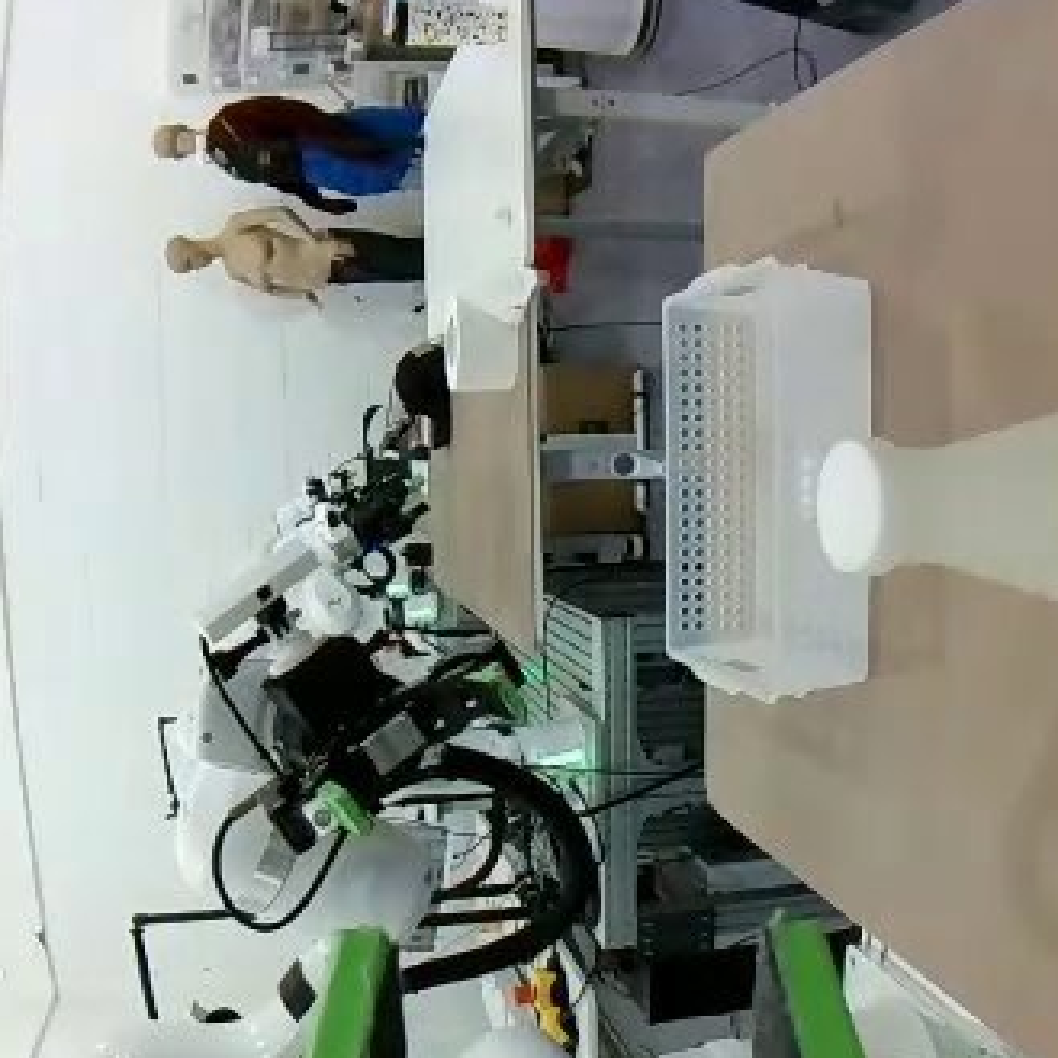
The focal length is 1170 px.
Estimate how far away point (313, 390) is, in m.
4.37
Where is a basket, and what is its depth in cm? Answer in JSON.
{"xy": [738, 326], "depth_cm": 88.0}
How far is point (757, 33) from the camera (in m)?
2.58
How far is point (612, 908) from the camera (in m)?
1.94
